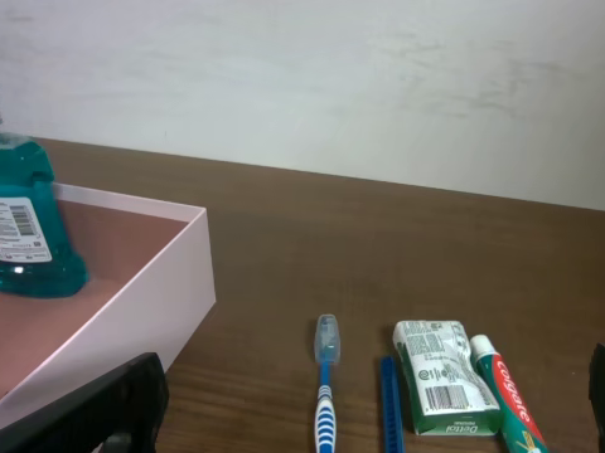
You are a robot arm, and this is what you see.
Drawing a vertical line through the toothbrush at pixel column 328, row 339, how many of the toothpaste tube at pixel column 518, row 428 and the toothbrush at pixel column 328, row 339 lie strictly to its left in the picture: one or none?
None.
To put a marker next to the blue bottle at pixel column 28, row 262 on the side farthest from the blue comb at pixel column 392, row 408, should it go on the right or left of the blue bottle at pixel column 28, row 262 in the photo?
Left.
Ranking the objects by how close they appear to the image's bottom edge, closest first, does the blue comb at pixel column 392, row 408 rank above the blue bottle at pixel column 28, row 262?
Yes.
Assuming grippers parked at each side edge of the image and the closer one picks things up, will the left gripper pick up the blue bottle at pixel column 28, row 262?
Yes.
